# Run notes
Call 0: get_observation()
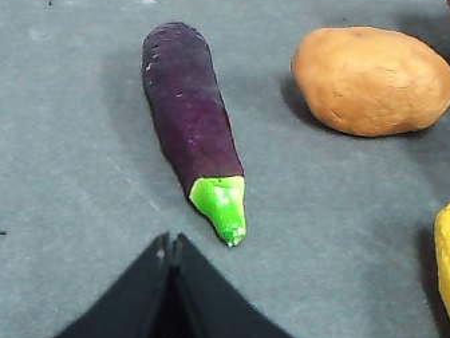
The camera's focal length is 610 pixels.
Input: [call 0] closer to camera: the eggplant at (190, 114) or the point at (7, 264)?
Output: the point at (7, 264)
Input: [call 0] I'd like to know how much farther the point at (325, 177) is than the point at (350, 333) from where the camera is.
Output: approximately 0.077m
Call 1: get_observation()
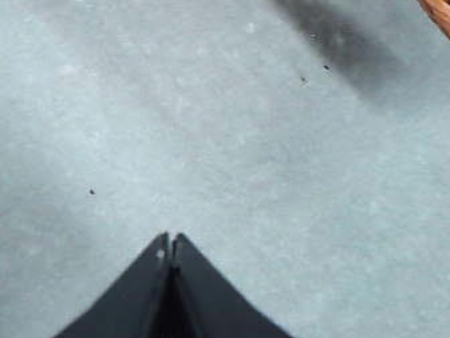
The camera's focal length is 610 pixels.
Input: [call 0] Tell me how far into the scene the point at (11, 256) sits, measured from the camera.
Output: approximately 0.259m
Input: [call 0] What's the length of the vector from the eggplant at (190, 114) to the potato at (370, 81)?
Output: approximately 0.103m
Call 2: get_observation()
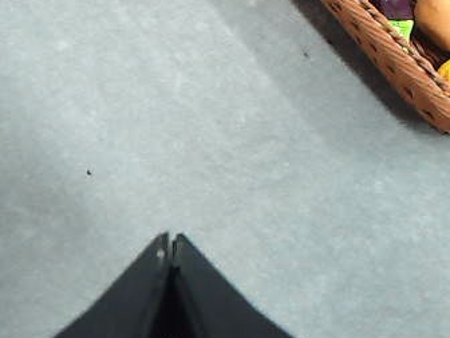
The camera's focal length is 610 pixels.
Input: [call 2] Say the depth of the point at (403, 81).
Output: approximately 0.426m
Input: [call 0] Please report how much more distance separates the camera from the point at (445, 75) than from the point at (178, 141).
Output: approximately 0.051m
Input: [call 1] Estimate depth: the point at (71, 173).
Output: approximately 0.416m
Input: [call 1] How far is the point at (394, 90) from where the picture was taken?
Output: approximately 0.495m
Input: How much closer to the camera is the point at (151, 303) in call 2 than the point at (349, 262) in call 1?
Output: 0.322m
